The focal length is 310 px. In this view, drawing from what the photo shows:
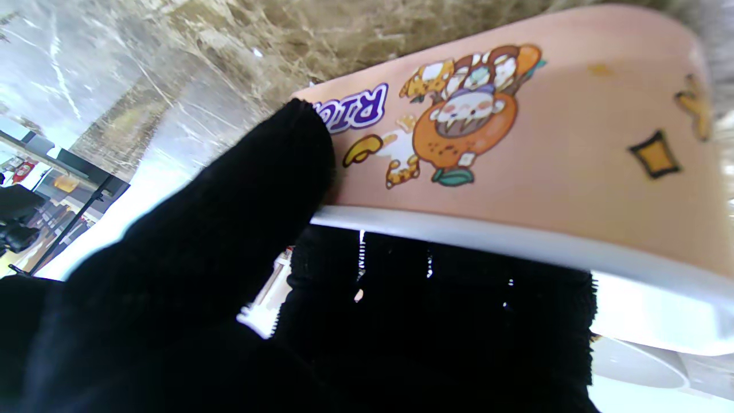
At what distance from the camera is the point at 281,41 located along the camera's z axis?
0.444 feet

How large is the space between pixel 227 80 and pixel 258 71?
0.100ft

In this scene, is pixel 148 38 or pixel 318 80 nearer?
pixel 318 80

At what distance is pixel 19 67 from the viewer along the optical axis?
300 mm

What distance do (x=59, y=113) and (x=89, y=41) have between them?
0.272 meters

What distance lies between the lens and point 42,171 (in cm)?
182.1

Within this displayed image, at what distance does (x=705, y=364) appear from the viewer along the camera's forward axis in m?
0.296

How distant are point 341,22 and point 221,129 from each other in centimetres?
16.1

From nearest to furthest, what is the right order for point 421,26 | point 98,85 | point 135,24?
point 421,26 → point 135,24 → point 98,85

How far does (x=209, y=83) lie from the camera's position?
0.618ft

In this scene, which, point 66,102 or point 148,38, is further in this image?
point 66,102

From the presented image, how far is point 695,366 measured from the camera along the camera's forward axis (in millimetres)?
311

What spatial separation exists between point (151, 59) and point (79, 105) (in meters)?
0.221

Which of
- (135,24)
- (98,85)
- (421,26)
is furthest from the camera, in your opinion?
(98,85)

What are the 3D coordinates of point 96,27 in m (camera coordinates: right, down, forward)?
(-0.163, -0.111, 0.184)

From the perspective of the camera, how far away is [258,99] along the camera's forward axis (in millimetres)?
182

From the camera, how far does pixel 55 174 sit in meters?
1.832

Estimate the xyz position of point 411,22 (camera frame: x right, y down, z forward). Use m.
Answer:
(0.015, -0.064, 0.104)

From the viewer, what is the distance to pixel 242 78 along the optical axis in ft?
0.558

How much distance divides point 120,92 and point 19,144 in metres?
2.377

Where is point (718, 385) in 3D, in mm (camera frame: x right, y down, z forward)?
(395, 195, 341)

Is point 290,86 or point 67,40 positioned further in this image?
point 67,40
